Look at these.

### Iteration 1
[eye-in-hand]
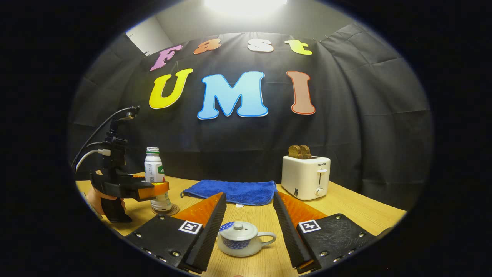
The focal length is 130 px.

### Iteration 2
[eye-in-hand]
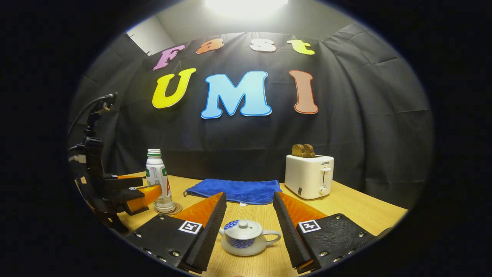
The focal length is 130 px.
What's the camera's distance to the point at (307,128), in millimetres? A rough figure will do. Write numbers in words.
five hundred sixty-five millimetres
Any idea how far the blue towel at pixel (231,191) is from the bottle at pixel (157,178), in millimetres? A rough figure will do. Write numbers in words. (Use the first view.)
two hundred sixty millimetres
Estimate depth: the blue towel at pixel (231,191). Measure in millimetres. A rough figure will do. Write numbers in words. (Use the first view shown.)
four hundred five millimetres
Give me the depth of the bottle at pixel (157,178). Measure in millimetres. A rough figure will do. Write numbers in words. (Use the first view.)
two hundred thirty-one millimetres
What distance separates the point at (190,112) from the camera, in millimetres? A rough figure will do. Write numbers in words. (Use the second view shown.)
five hundred ninety-eight millimetres
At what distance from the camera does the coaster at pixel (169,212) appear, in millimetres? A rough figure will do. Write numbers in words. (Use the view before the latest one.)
two hundred thirty-eight millimetres
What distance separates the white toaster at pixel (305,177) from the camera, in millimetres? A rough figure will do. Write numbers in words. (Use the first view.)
three hundred twenty-eight millimetres
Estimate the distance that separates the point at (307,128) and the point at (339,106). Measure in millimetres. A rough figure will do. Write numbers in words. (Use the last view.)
two hundred seventy-two millimetres
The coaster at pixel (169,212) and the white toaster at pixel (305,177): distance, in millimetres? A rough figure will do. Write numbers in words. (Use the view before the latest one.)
four hundred twenty-five millimetres
